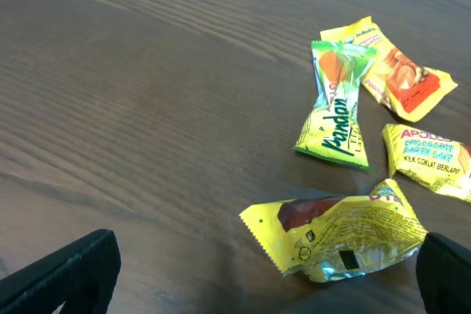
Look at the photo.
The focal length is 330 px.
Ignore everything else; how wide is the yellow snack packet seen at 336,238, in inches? My estimate is 1.8 inches.
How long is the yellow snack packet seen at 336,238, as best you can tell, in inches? 3.6 inches, roughly.
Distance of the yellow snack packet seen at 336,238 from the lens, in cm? Close to 18.1 centimeters.
